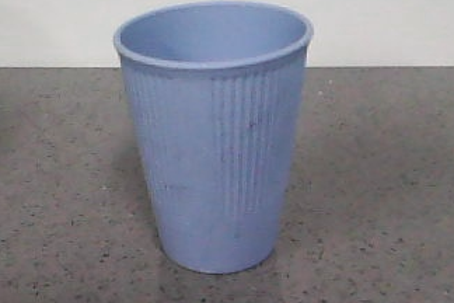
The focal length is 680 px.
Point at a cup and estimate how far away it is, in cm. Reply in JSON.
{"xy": [213, 72], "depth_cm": 24.9}
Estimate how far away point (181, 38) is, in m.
0.32
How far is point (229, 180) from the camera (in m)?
0.28
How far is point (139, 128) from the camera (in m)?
0.29
